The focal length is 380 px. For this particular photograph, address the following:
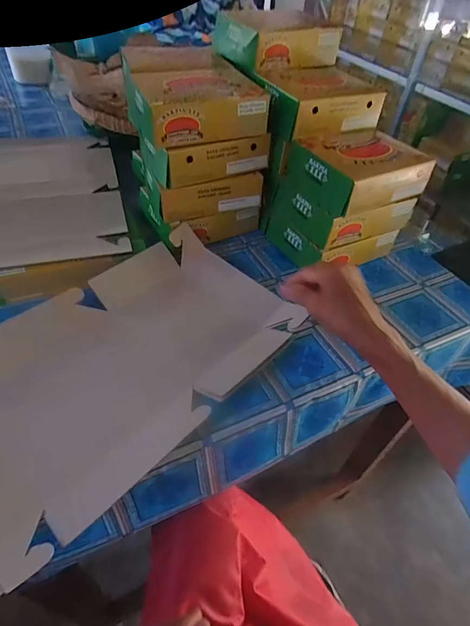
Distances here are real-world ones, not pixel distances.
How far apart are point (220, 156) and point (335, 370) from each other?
32.2cm

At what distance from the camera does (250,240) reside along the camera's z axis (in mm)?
622

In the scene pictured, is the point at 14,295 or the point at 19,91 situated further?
the point at 19,91

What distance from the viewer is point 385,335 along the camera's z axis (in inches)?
14.87

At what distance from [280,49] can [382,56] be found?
1102mm

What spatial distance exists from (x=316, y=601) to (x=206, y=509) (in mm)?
202

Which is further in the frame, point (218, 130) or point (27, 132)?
point (27, 132)

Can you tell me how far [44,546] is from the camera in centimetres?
29.9

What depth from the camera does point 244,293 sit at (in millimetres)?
558

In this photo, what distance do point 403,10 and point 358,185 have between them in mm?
1182

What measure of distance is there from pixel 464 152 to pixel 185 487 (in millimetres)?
1085

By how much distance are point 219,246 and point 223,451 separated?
324 mm

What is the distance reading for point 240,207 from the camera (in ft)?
1.882

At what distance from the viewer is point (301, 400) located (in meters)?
0.428

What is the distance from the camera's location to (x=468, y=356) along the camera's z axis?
583mm

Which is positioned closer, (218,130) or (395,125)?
(218,130)

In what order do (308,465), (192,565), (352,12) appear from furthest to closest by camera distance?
1. (352,12)
2. (308,465)
3. (192,565)

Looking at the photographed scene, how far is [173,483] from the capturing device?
0.392 meters

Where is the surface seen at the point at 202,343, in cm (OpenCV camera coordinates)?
(-4.6, 4.4, 55.2)

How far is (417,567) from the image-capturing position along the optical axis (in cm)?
93.2

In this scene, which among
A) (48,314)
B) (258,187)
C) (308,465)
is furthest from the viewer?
(308,465)

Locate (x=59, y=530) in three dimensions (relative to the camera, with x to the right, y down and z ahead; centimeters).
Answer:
(-14.2, 17.6, 31.3)

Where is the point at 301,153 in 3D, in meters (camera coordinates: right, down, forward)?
(0.091, -0.217, 0.517)
